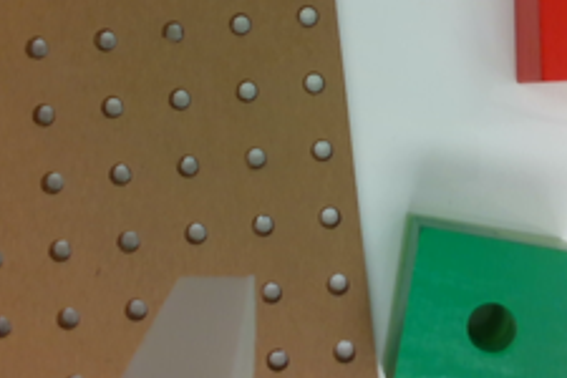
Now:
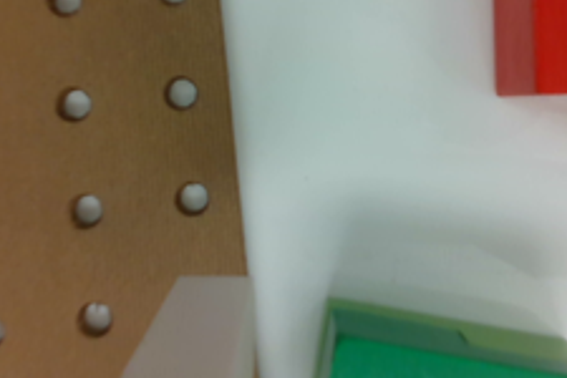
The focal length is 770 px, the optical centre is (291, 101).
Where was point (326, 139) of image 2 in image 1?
[401, 111]
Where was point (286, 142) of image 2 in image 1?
[379, 113]
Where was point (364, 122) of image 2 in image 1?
[422, 101]
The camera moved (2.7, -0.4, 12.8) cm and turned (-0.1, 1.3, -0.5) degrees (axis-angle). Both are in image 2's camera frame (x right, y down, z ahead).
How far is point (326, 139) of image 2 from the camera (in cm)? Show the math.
In image 1: (401, 111)
Lens distortion: small
With the camera's turn undone = (401, 111) rotated by (0.1, -1.3, 0.5) degrees = (383, 111)
Disparity in x = 383 − 326 = 57 px
Pixels from centre = 383 − 291 = 92 px
Depth = (focal length × move right − pixels from centre × move ahead) / disparity = (770 × 2.7 − 92 × 12.8) / 57 = (2079 − 1177.6) / 57 = 901.4 / 57 = 15.8 cm
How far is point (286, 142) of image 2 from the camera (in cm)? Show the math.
In image 1: (379, 113)
Lens distortion: small
With the camera's turn undone = (379, 113) rotated by (0.1, -1.3, 0.5) degrees = (361, 112)
Disparity in x = 361 − 286 = 75 px
Pixels from centre = 361 − 291 = 70 px
Depth = (focal length × move right − pixels from centre × move ahead) / disparity = (770 × 2.7 − 70 × 12.8) / 75 = (2079 − 896) / 75 = 1183 / 75 = 15.8 cm
